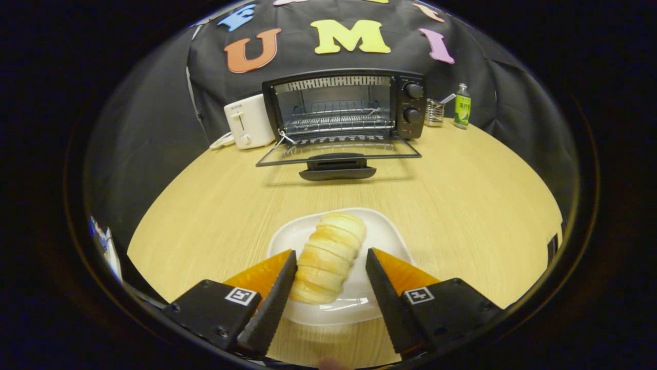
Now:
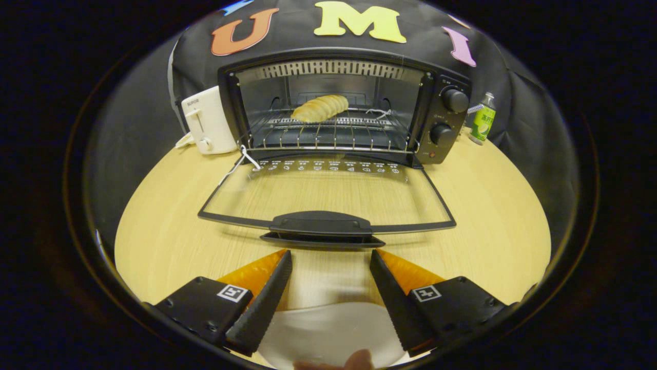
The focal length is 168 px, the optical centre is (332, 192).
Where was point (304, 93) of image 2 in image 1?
[316, 103]
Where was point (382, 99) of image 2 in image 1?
[373, 101]
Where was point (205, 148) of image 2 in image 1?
[244, 142]
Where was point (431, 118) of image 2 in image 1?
[401, 105]
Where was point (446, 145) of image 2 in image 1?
[416, 121]
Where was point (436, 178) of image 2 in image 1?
[418, 147]
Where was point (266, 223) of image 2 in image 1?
[305, 160]
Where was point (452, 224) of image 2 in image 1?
[420, 156]
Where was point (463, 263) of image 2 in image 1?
[447, 192]
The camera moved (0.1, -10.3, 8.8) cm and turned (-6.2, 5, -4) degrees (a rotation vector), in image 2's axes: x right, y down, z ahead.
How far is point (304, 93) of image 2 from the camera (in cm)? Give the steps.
Match in image 1: (316, 103)
Lens distortion: too large to triangulate
Depth by eye ≈ 32.6 cm
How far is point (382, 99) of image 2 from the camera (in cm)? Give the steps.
Match in image 1: (373, 101)
Lens distortion: too large to triangulate
Depth by eye ≈ 29.5 cm
